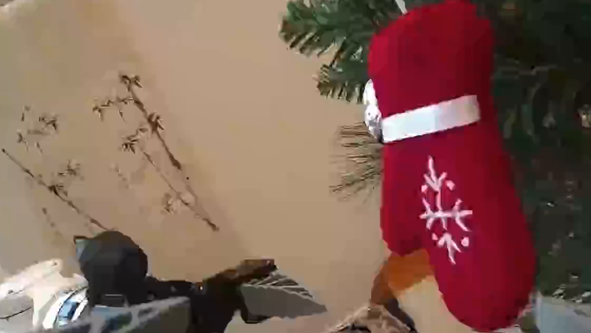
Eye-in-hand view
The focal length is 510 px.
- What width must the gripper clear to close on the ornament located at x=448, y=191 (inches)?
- 2.1 inches
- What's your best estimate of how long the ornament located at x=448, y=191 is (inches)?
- 4.9 inches
